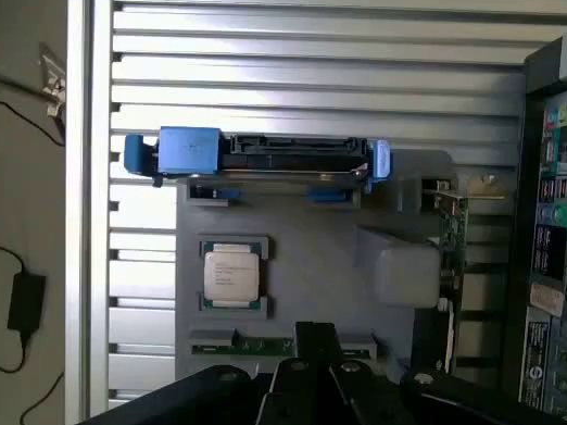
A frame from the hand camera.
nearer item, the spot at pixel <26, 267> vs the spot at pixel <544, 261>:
the spot at pixel <544, 261>
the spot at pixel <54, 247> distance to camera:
1.24 m
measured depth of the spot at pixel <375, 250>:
0.25 m
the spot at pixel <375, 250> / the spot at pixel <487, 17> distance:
0.23 m
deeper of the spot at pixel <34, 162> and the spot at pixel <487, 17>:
the spot at pixel <34, 162>
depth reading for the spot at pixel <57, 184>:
1.23 m
